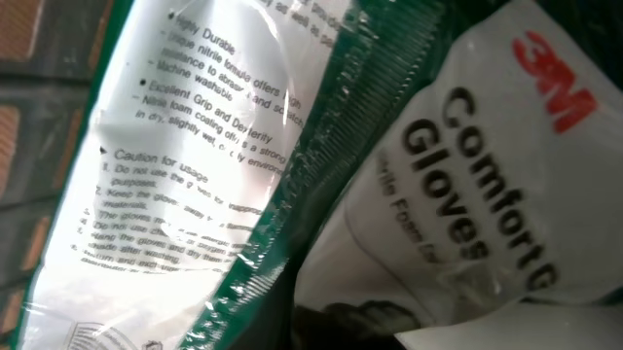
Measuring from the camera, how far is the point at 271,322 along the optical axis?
6.3 cm

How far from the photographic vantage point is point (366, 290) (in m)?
0.080
